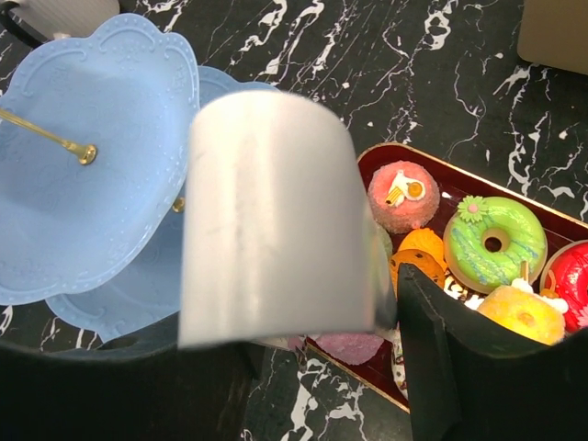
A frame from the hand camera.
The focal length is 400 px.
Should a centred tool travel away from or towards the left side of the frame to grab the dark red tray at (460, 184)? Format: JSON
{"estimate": "away from"}
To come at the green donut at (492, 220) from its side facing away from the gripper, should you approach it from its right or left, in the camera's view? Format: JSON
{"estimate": "right"}
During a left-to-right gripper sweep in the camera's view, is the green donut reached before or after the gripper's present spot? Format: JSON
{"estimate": "after"}
